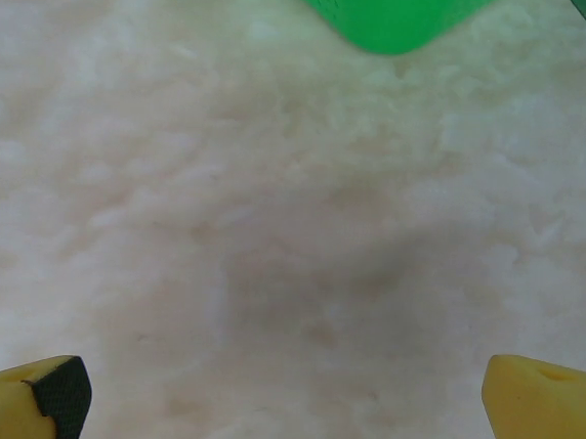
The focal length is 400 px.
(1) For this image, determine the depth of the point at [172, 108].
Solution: 0.238 m from the camera.
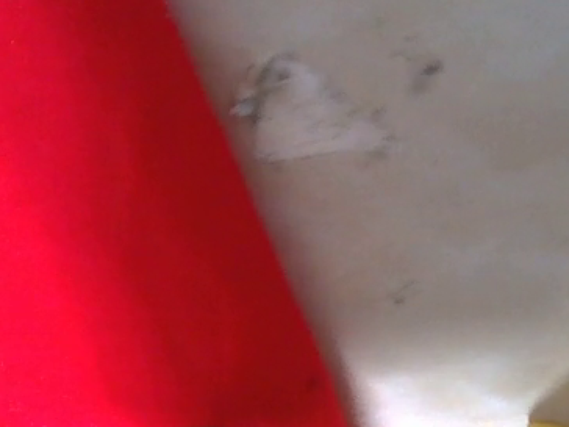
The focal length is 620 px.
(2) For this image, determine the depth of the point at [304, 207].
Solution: 0.075 m from the camera.
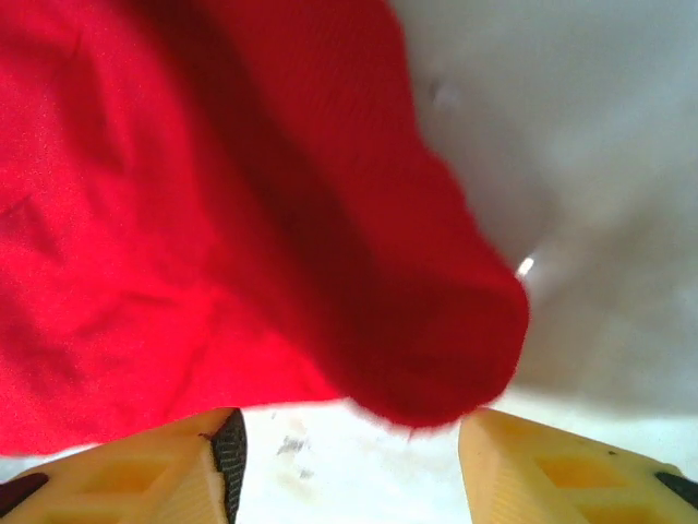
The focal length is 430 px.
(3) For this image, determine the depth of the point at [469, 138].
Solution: 0.071 m from the camera.
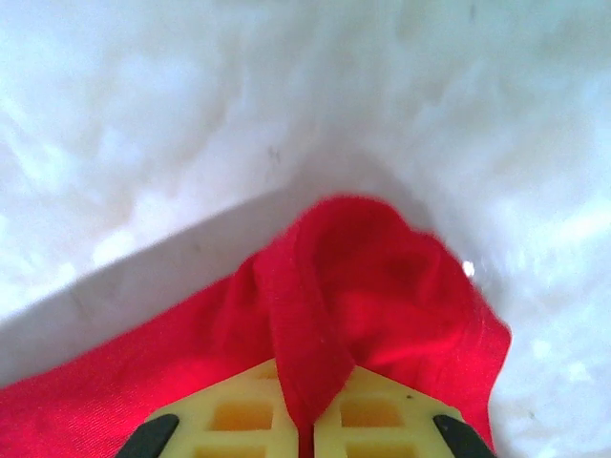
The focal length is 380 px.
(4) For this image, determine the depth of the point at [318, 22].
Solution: 0.094 m from the camera.
